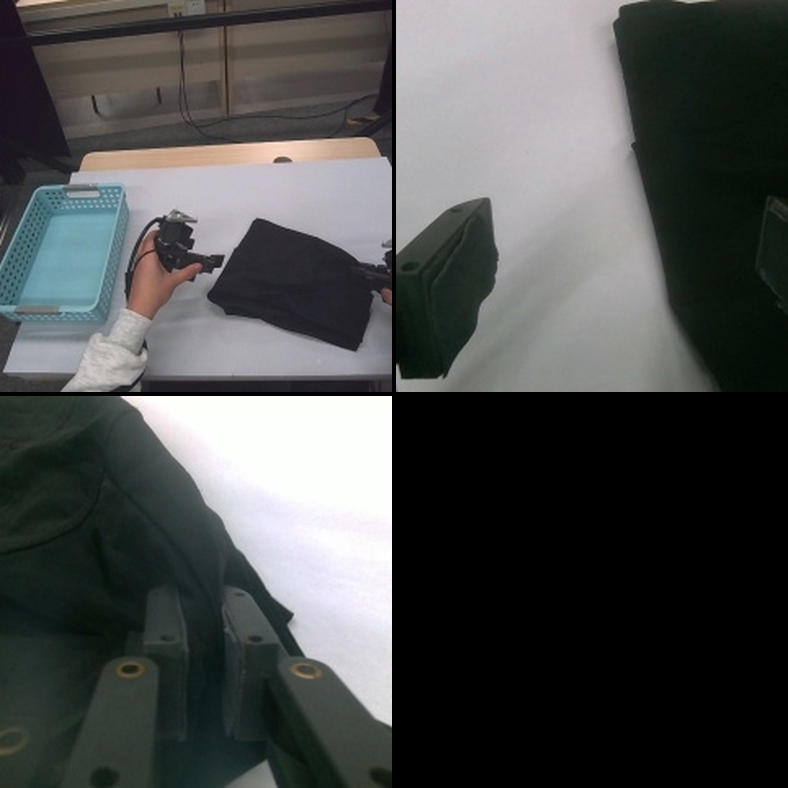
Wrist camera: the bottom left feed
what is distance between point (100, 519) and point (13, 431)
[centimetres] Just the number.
10.1
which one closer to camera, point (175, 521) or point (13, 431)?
point (175, 521)
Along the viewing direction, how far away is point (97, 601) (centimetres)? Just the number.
13.2
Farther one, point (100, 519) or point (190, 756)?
point (100, 519)
